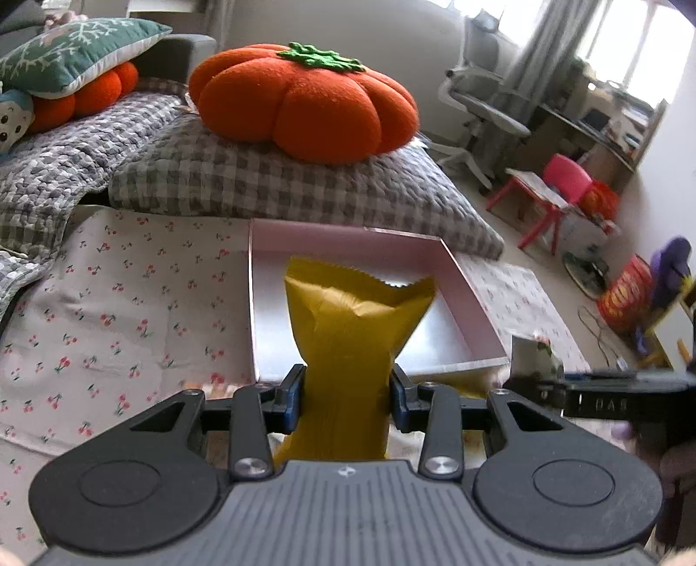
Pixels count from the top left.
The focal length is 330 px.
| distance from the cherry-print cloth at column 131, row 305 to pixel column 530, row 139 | 246.3 cm |
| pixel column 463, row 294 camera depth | 37.9 cm |
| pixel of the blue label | no blue label in this image |
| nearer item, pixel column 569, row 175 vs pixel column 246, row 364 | pixel column 246, row 364 |
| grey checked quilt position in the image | column 270, row 183 |
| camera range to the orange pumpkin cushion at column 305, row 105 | 33.9 cm |
